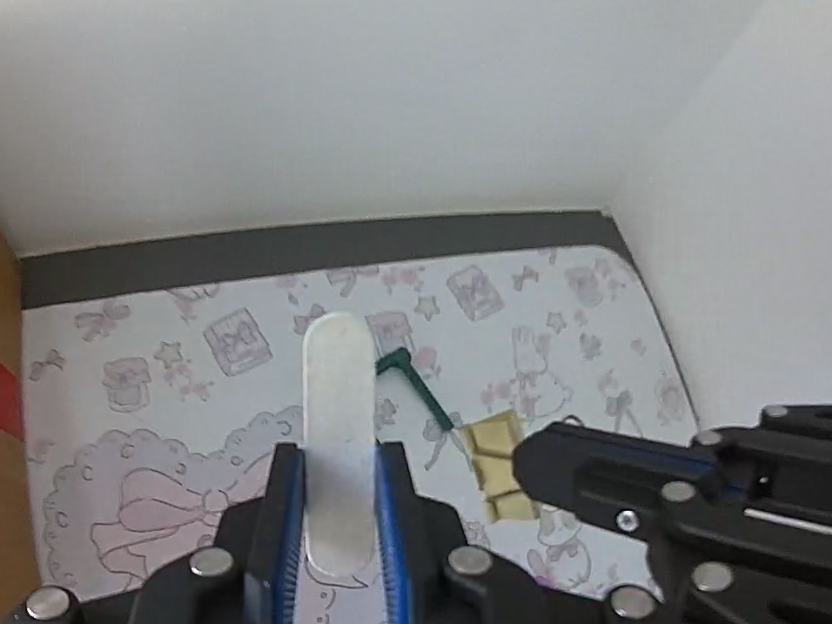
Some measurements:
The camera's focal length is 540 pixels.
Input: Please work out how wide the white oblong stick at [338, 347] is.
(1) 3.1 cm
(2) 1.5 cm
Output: (2) 1.5 cm
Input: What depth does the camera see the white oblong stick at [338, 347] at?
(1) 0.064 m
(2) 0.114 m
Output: (2) 0.114 m
